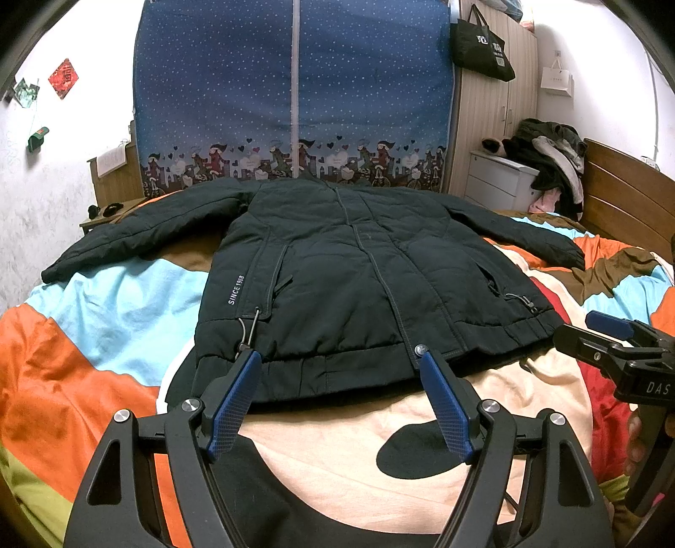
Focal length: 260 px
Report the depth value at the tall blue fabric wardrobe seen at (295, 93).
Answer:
33.9 in.
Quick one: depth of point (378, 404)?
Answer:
8.3 in.
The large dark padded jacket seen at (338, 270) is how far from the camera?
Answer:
12.5 in.
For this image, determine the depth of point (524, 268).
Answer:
17.0 in.
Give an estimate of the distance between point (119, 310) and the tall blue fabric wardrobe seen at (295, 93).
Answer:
40.4 in.
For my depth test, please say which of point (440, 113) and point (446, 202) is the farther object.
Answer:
Point (440, 113).
